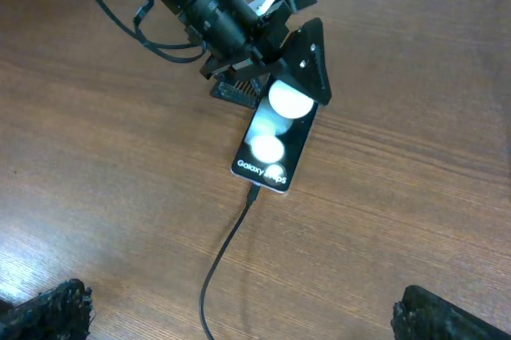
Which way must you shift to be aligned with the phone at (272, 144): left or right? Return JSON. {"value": "right"}
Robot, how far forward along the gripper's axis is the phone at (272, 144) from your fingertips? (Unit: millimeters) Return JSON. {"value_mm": 307}
